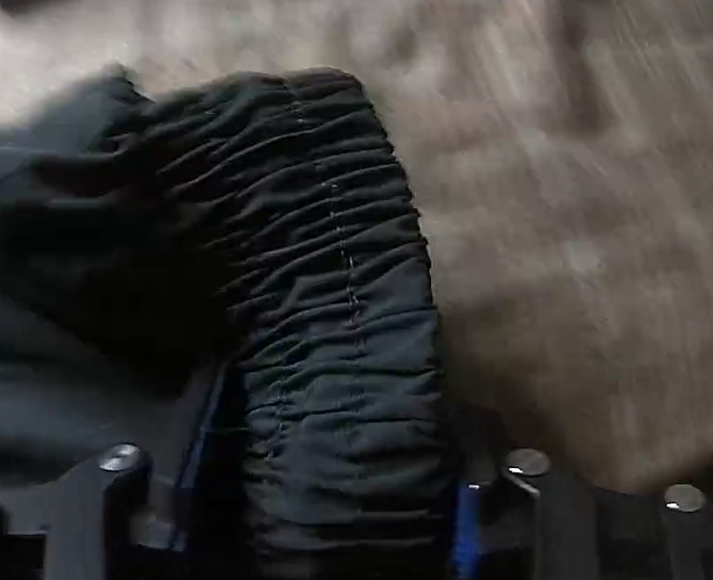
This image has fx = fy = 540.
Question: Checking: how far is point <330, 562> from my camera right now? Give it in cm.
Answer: 9.2 centimeters

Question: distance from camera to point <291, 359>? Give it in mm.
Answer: 111 millimeters

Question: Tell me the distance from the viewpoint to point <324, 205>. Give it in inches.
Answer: 4.6 inches

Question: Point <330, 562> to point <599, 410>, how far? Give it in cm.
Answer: 11.2 centimeters

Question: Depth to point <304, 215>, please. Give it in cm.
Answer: 11.7 centimeters

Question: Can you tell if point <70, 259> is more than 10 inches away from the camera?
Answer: no

